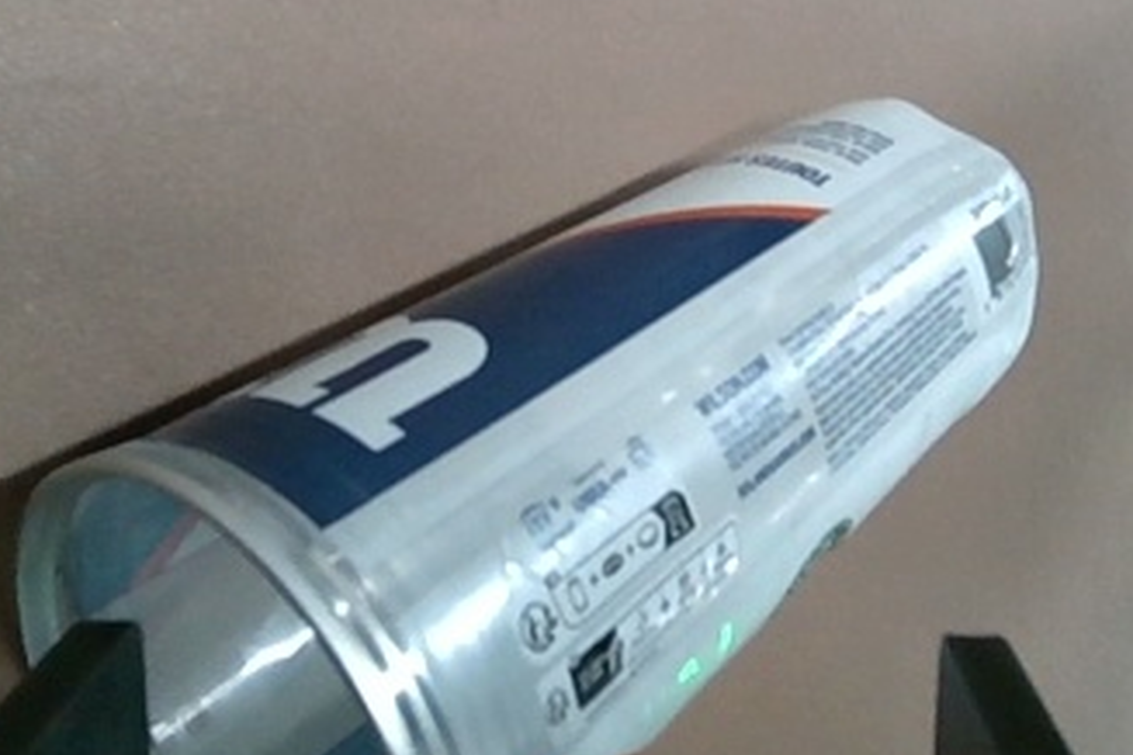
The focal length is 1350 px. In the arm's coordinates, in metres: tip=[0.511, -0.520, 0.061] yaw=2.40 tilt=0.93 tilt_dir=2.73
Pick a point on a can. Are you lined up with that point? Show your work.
Can: at (618, 538)
Spot straight below the gripper: (543, 709)
Error right in the image ≈ 0.012 m
Error up in the image ≈ 0.019 m
Image right, in the arm's axes = (cos(yaw), sin(yaw)) = (cos(2.40), sin(2.40)) = (-0.737, 0.675)
Image up, in the arm's axes = (-sin(yaw), cos(yaw)) = (-0.675, -0.737)
Move = error right × image right + error up × image up = 0.012 × (-0.737, 0.675) + 0.019 × (-0.675, -0.737) = (-0.022, -0.006) m
Goal = tip + move = (0.511, -0.520) + (-0.022, -0.006) = (0.489, -0.526) m
Distance to move = √((-0.022)² + (-0.006)²) = 0.023 m
Lined up (within 0.02 m)? 0.023 ≥ 0.02, so no
